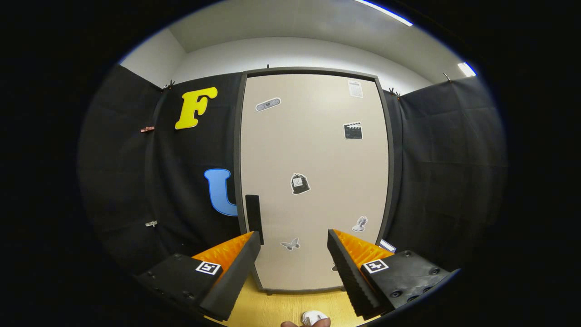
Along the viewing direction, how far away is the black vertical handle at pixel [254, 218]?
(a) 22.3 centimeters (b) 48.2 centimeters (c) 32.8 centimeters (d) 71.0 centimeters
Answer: c
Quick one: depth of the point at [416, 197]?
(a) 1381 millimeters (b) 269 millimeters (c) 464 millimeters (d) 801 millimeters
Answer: d
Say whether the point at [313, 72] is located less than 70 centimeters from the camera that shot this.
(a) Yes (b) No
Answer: a
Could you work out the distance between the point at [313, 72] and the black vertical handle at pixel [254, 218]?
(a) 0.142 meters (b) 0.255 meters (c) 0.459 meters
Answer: c
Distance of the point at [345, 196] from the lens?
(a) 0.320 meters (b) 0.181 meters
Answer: a
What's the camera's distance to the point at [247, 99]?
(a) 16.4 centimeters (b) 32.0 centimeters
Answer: b
